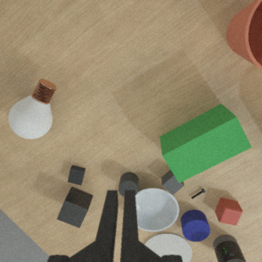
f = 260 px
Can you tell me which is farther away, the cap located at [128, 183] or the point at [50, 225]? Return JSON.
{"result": "point at [50, 225]"}
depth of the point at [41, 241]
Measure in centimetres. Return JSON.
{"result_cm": 49.0}
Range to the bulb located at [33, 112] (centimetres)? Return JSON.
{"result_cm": 35.1}
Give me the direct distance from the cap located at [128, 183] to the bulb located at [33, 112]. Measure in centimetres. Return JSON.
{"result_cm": 17.5}
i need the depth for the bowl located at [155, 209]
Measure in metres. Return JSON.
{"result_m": 0.447}
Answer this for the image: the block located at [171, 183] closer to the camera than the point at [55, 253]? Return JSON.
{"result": true}
